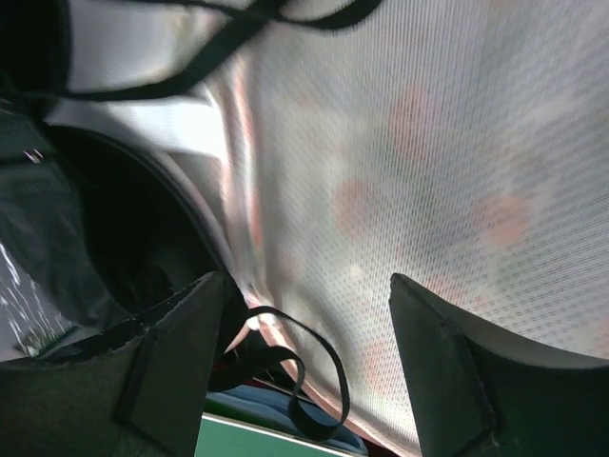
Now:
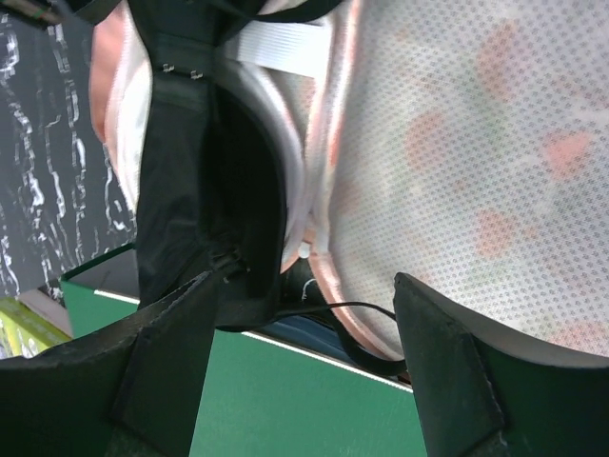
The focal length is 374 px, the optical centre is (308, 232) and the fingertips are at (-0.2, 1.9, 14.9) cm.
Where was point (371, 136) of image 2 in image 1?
[294, 207]
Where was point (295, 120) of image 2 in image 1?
[208, 200]
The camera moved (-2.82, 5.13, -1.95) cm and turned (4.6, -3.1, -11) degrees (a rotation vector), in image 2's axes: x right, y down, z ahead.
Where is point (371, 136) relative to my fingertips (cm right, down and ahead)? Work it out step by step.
In image 1: (294, 207)
Lens distortion: small
Corrected for the turn = (294, 207) rotated by (-4.6, 3.1, 11) degrees = (316, 237)
Shift in y = 237 - 136 = 101 px
Pixels from centre = 237 - 232 = 5 px
Depth = (focal length * move down - pixels from centre * move ahead) / shift = (374 * 5.13 - 5 * (-1.95)) / 101 = (1918.62 - (-9.75)) / 101 = 1928.37 / 101 = 19.1 cm
Right of the camera = (x - centre x) * depth / focal length = (371 - 308) * 19.1 / 374 = 3.2 cm
Down from the camera = (y - centre y) * depth / focal length = (136 - 232) * 19.1 / 374 = -4.9 cm
From the fingertips = (right, down, depth) - fingertips = (3.2, -4.9, 19.1) - (-0.2, 1.9, 14.9) = (3.4, -6.8, 4.2) cm
If I closed now, would that point be between the fingertips? no
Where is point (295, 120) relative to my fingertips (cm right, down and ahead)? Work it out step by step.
In image 1: (208, 200)
Lens distortion: small
Corrected for the turn = (208, 200) rotated by (-4.6, 3.1, 11) degrees = (235, 214)
Shift in y = 214 - 120 = 94 px
Pixels from centre = 214 - 232 = -18 px
Depth = (focal length * move down - pixels from centre * move ahead) / shift = (374 * 5.13 - (-18) * (-1.95)) / 94 = (1918.62 - 35.1) / 94 = 1883.52 / 94 = 20.0 cm
Right of the camera = (x - centre x) * depth / focal length = (295 - 308) * 20.0 / 374 = -0.7 cm
Down from the camera = (y - centre y) * depth / focal length = (120 - 232) * 20.0 / 374 = -6.0 cm
From the fingertips = (right, down, depth) - fingertips = (-0.7, -6.0, 20.0) - (-0.2, 1.9, 14.9) = (-0.5, -7.9, 5.1) cm
If I closed now, would that point be between the fingertips? no
